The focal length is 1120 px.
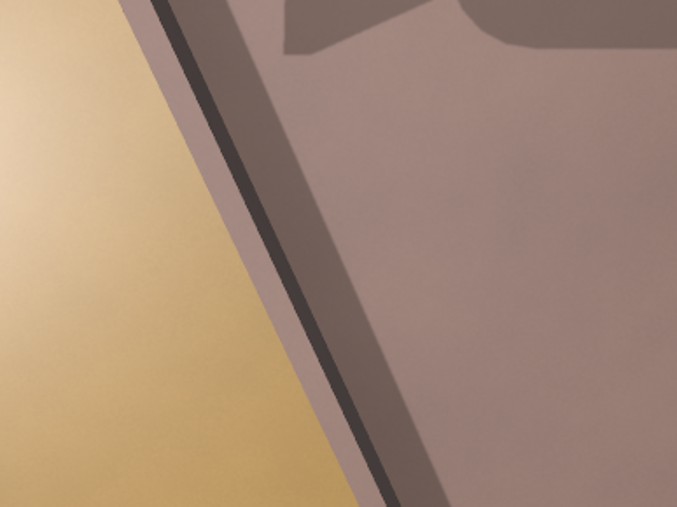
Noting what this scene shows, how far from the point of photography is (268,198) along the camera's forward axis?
21.0cm

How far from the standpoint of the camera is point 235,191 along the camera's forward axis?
19.0 centimetres

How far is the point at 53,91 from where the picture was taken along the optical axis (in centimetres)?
20.4

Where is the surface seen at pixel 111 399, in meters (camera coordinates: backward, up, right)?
(-0.226, -0.029, -0.046)

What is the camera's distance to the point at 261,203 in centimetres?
21.0

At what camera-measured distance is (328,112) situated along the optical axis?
20.5 cm

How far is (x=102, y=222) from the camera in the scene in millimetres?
213

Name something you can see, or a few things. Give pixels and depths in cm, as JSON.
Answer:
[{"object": "tray", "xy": [578, 203], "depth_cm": 21.3}]

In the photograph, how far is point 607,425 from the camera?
0.754ft

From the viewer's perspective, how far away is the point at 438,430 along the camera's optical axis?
0.750 ft

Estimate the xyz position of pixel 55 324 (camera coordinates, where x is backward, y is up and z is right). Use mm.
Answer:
(-220, -14, -56)
